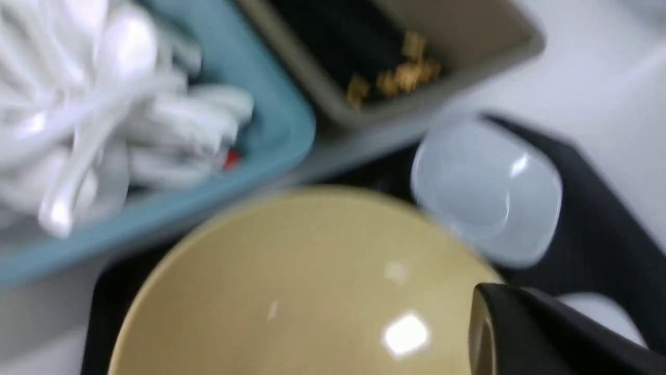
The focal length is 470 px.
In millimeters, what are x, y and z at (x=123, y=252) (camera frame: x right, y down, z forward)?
(-129, 36, 287)

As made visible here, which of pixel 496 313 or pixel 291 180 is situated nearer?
pixel 496 313

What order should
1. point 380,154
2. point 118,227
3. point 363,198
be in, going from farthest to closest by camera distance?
point 380,154 → point 363,198 → point 118,227

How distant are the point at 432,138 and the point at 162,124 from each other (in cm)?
20.7

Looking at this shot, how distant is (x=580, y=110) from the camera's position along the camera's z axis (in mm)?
476

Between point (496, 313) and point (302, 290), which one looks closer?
point (496, 313)

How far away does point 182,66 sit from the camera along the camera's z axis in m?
0.314

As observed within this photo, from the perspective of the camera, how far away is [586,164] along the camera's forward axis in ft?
1.362

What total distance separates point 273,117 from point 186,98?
52 mm

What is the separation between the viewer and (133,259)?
0.944ft

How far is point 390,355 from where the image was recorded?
308mm

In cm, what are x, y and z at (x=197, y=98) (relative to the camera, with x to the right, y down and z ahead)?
(-8.1, -5.6, 27.8)

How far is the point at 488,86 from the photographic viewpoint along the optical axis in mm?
450

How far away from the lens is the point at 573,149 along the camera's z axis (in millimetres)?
420

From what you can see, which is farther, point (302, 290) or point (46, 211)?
point (302, 290)

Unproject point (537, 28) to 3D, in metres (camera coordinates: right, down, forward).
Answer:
(0.159, -0.129, 0.370)

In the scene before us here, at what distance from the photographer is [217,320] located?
0.267m

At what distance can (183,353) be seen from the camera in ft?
0.813

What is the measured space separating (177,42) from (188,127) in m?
0.064

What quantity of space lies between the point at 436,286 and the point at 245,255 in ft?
0.394

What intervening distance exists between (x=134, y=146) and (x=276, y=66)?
3.89 inches

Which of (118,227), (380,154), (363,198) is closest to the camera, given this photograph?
(118,227)

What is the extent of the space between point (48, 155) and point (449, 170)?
0.282m
